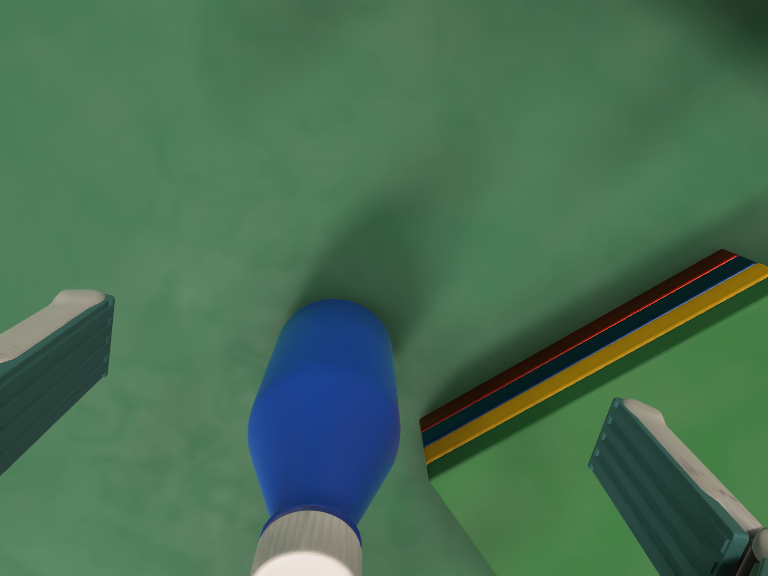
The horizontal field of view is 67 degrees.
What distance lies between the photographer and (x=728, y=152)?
11.02 inches

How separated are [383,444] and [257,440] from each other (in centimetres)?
4.5

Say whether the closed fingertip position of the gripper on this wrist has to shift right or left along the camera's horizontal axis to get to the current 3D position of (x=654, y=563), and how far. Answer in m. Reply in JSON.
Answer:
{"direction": "right", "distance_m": 0.070}

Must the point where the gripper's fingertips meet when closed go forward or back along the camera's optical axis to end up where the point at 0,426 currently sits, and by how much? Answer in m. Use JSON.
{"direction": "back", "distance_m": 0.056}

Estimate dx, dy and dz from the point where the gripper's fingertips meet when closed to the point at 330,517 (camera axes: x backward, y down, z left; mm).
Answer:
(7, 36, 10)

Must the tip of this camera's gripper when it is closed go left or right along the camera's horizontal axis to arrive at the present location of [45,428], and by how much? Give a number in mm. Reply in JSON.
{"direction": "left", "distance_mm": 72}

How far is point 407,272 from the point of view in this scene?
29.3cm

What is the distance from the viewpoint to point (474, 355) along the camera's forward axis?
308 millimetres

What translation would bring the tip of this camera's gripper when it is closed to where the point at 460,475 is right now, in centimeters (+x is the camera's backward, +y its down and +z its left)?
(-9.5, 5.7, -4.0)

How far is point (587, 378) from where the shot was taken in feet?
0.866

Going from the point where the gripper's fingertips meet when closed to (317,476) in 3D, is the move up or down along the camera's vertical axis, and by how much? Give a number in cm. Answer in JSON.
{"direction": "down", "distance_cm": 3.0}

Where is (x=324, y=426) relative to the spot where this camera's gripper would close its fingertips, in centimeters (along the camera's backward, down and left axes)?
(-2.5, 1.8, 1.5)

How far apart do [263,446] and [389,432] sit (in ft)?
0.150

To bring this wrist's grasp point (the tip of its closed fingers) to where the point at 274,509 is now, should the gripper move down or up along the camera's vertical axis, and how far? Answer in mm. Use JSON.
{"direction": "down", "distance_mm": 40}

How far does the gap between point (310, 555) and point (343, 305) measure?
14.8cm

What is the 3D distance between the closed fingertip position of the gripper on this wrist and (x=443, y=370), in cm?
14.6

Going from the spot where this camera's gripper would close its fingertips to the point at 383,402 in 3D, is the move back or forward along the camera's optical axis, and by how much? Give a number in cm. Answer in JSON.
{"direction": "forward", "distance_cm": 4.8}

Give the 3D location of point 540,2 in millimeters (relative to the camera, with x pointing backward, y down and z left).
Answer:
(-257, -126, -69)

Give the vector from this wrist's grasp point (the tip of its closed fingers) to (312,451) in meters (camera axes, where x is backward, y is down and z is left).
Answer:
(-0.017, 0.024, 0.018)

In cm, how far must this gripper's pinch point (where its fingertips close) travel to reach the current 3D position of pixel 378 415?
4.5
